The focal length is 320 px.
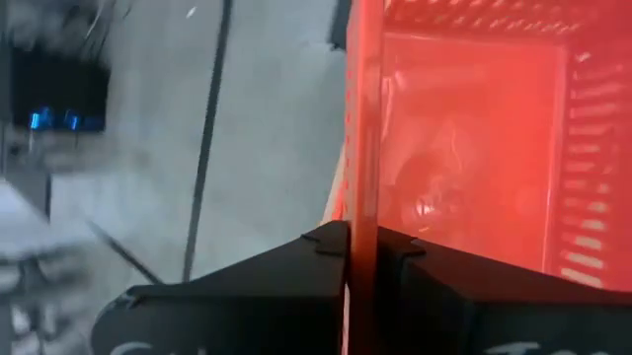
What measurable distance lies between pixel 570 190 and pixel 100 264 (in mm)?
2609

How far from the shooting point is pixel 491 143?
0.198m

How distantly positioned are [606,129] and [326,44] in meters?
0.955

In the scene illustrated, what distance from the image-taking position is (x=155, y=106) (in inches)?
63.54

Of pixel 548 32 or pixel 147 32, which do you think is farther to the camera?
pixel 147 32

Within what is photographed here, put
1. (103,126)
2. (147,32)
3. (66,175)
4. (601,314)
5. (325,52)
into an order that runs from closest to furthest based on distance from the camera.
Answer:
(601,314) → (325,52) → (147,32) → (103,126) → (66,175)

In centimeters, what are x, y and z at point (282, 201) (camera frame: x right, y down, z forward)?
(-13.4, 8.2, 120.2)

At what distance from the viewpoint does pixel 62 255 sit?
2.501 metres

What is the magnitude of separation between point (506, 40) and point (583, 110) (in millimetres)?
63

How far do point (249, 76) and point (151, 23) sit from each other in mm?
752

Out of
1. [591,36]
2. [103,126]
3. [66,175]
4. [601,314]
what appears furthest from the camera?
[66,175]

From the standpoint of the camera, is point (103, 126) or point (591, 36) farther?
point (103, 126)

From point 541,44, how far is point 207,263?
1.536 meters

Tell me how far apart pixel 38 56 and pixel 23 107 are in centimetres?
27.9

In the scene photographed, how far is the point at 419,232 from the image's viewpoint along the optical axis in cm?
19.7

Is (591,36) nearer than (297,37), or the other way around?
(591,36)

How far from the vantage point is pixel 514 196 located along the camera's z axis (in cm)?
20.0

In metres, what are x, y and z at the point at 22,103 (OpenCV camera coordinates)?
(-1.542, -0.401, 1.646)

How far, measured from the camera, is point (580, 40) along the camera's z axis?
0.191 metres

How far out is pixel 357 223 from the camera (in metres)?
0.075

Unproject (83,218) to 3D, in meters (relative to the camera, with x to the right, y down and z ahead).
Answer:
(-1.662, 0.273, 2.236)

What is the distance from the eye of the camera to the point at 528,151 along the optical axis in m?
0.199

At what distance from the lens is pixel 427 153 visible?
0.196m
